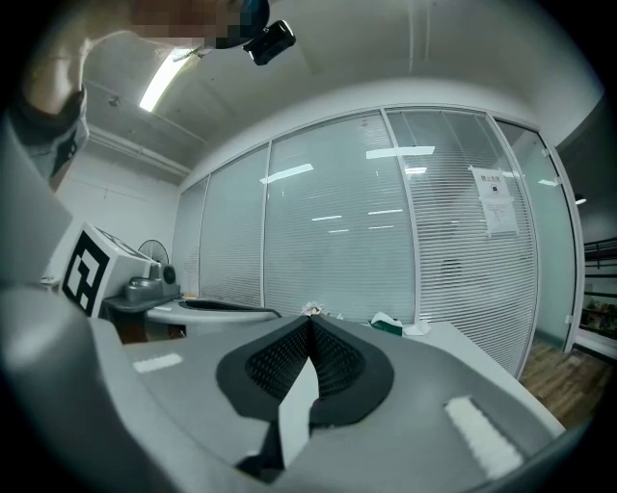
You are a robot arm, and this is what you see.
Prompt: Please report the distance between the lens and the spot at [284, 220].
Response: 1098 mm.

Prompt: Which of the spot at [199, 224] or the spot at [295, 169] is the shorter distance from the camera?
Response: The spot at [295, 169].

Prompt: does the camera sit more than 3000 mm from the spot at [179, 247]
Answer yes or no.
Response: No.

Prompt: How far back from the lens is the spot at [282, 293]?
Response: 1032 mm.

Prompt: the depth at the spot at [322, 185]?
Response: 1012 mm.

